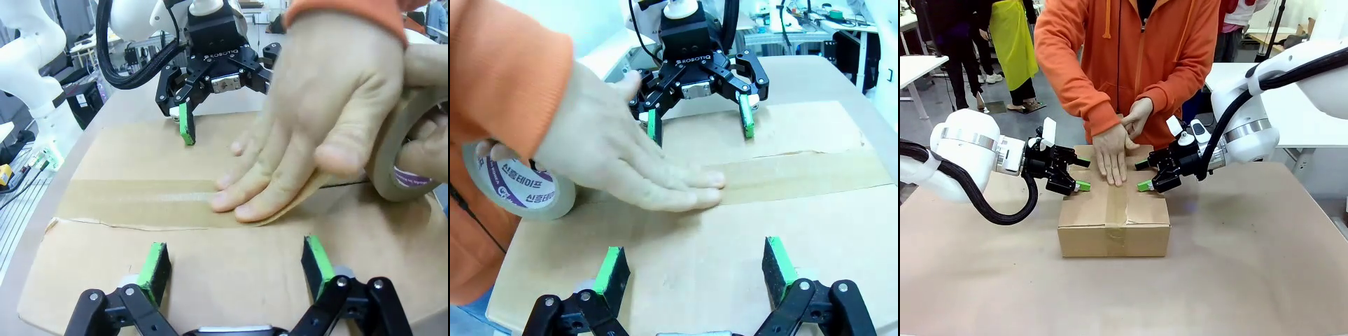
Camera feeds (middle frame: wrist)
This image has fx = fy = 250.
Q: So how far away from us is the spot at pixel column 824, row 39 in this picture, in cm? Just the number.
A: 127.8
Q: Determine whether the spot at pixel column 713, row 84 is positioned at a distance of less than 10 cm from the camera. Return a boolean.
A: False
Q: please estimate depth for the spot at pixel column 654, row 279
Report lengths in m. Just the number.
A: 0.142
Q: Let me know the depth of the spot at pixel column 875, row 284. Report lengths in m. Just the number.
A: 0.105
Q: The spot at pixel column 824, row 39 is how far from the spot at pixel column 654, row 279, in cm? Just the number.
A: 177.8
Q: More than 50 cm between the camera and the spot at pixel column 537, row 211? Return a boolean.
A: False
